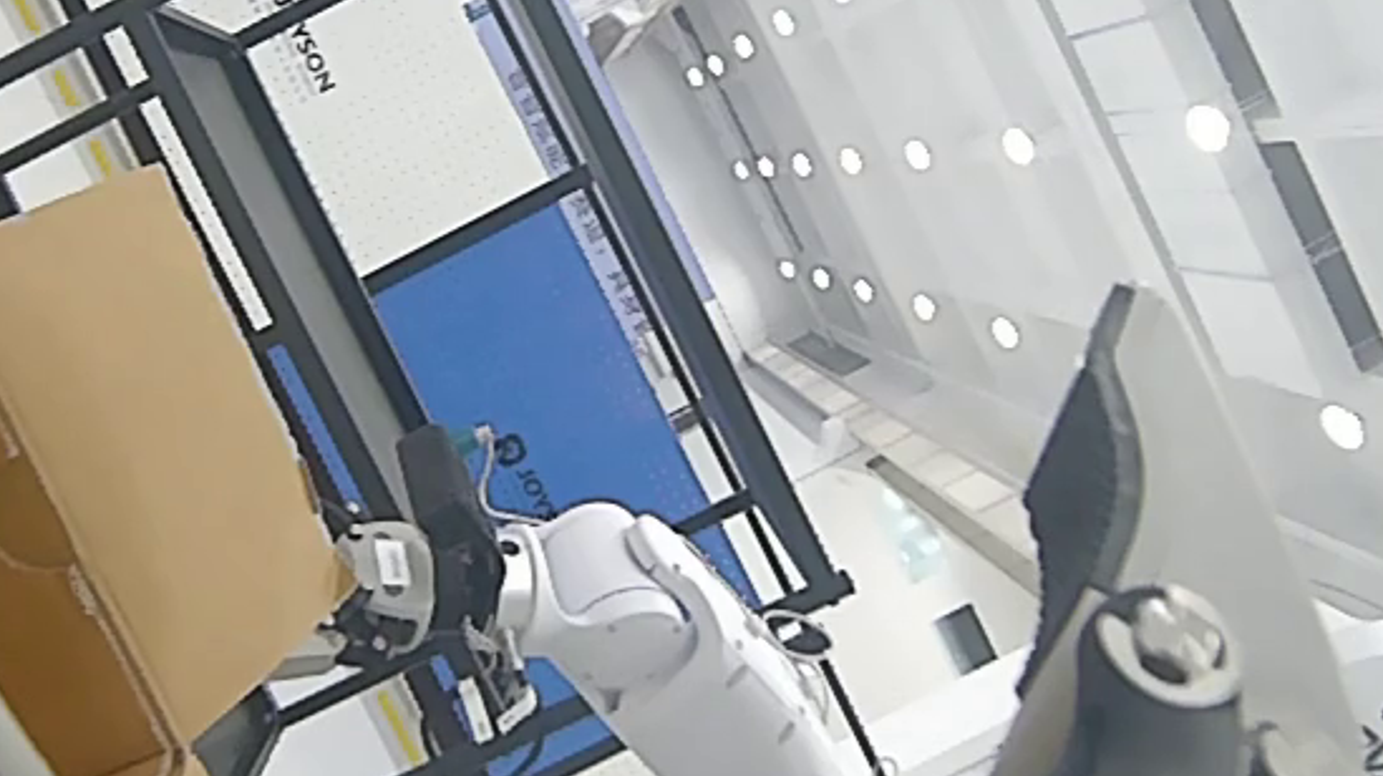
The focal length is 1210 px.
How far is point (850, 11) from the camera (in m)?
7.302
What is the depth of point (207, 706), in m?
0.510
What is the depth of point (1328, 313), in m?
6.066
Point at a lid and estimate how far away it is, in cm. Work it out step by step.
Pixel: (114, 351)
Endpoints: (44, 211), (273, 665)
Span in pixels = √((273 − 44)² + (665 − 211)²) = 508 px
Physical span ≈ 22.3 cm
Depth = focal length × physical span / span in pixels = 1210 × 22.3 / 508 = 53.1 cm
